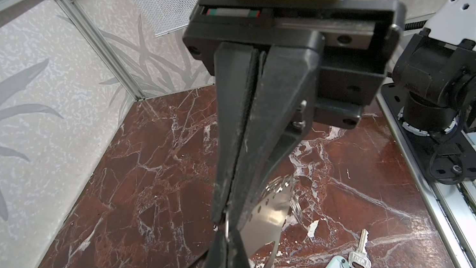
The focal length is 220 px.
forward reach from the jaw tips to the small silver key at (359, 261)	11 cm
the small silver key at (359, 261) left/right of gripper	Right
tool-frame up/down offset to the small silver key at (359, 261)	Down: 19 cm
